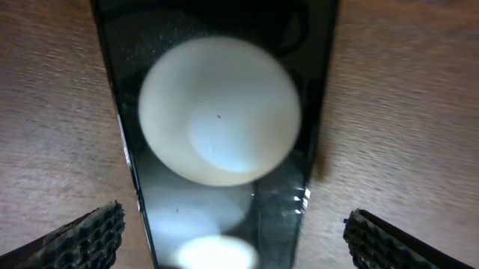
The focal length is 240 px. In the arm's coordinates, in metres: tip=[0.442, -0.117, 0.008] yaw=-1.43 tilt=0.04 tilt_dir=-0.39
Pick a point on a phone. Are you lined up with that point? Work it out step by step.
Phone: at (250, 213)
Going straight down, the gripper lands at: (237, 205)
Error right in the image: about 0.006 m
Error up in the image: about -0.005 m
Image right, in the arm's axes = (cos(yaw), sin(yaw)) = (cos(-1.43), sin(-1.43)) = (0.140, -0.990)
Image up, in the arm's axes = (-sin(yaw), cos(yaw)) = (0.990, 0.140)
Move = error right * image right + error up * image up = 0.006 * (0.140, -0.990) + (-0.005) * (0.990, 0.140) = (-0.004, -0.007) m
New position = tip + move = (0.442, -0.117) + (-0.004, -0.007) = (0.438, -0.124) m
Distance to move = sqrt((-0.004)^2 + (-0.007)^2) = 0.008 m
Lined up (within 0.02 m)? 0.008 < 0.02, so yes
